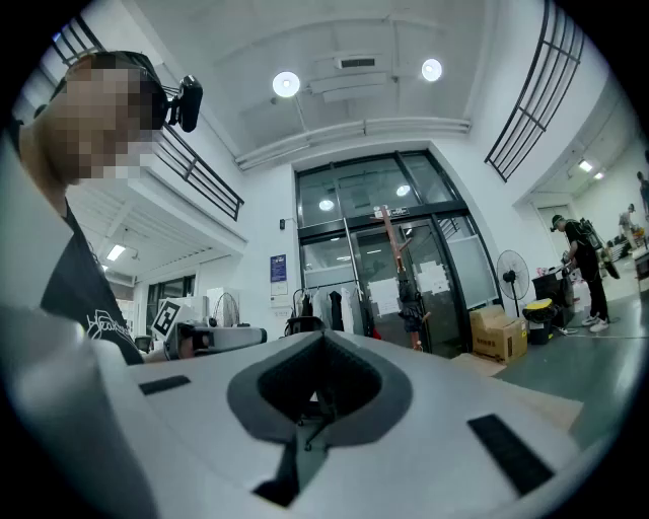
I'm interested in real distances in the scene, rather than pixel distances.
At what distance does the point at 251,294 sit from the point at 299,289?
0.86m

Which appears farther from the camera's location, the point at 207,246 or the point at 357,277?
the point at 207,246

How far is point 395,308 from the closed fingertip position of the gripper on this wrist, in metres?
2.41

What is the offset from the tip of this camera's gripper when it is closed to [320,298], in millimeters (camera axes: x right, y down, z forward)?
(-48, 501, 1912)

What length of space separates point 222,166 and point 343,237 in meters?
2.87

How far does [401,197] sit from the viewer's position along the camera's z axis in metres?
2.78

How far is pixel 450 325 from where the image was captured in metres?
1.85

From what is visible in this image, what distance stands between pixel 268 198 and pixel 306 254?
145.5 centimetres

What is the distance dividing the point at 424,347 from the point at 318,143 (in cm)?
438.1

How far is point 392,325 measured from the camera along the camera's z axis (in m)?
2.07

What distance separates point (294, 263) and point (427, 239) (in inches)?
88.84

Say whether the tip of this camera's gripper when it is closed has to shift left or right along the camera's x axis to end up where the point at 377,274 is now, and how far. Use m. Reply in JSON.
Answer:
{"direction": "right", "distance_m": 0.847}

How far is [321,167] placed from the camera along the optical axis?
10.993 ft

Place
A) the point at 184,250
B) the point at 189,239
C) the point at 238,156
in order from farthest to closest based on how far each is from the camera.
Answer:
the point at 238,156 > the point at 184,250 > the point at 189,239

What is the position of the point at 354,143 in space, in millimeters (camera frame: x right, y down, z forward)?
(660, -2563, 2949)

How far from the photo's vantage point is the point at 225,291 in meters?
2.15

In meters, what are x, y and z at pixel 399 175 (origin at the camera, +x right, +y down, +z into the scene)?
(1.629, -1.798, 2.955)

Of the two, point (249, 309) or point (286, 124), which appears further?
point (286, 124)

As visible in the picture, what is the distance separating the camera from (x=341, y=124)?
2.60 metres

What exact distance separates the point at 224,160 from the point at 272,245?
7.361 feet

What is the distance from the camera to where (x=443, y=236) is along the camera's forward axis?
2213mm

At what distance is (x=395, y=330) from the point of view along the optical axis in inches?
80.38

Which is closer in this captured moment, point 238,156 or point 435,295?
point 435,295

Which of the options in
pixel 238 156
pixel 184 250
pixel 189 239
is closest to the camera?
pixel 189 239

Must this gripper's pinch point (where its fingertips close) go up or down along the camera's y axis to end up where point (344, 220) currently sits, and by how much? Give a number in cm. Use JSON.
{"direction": "up", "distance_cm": 70.5}

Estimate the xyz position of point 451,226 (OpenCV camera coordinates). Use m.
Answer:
(2.379, -0.580, 2.371)

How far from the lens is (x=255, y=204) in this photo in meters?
2.96
